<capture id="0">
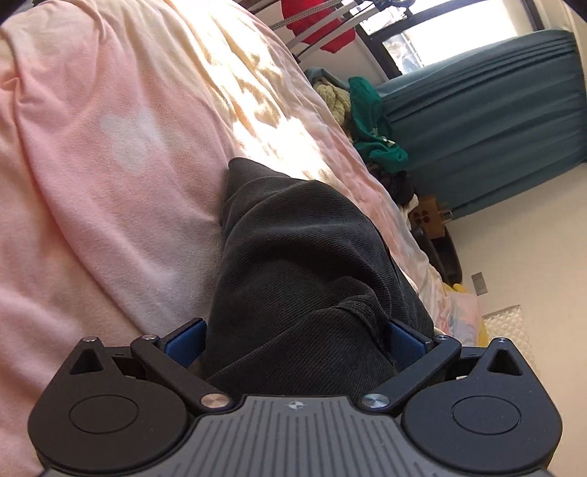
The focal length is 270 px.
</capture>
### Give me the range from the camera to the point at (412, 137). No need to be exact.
1587 mm

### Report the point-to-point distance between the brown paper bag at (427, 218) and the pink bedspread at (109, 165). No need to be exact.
1962 mm

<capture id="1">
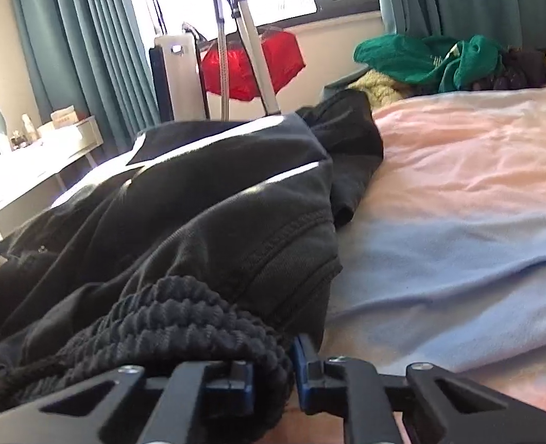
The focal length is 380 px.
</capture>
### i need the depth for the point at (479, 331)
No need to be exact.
198 mm

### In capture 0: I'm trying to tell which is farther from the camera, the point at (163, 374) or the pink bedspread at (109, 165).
The pink bedspread at (109, 165)

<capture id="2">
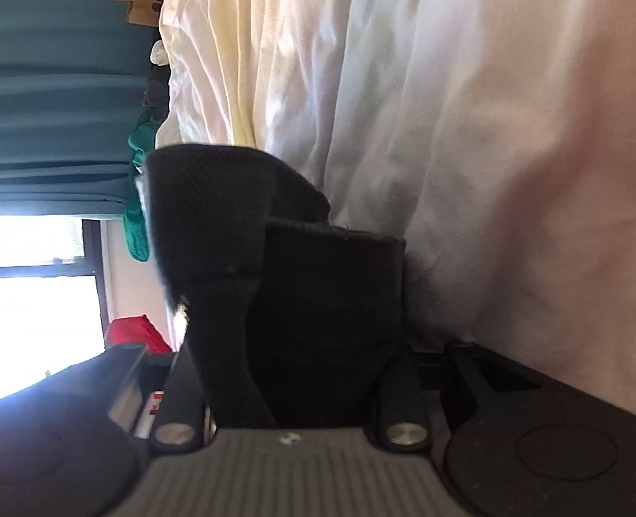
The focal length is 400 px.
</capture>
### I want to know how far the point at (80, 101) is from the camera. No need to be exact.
1397 mm

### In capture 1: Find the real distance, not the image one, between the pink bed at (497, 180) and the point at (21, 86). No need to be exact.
2307 mm

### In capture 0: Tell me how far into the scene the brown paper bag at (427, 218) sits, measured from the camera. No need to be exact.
1777 mm

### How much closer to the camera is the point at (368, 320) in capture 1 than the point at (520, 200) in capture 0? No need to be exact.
1446 mm

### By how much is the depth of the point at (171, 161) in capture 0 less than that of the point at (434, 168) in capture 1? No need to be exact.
243 mm

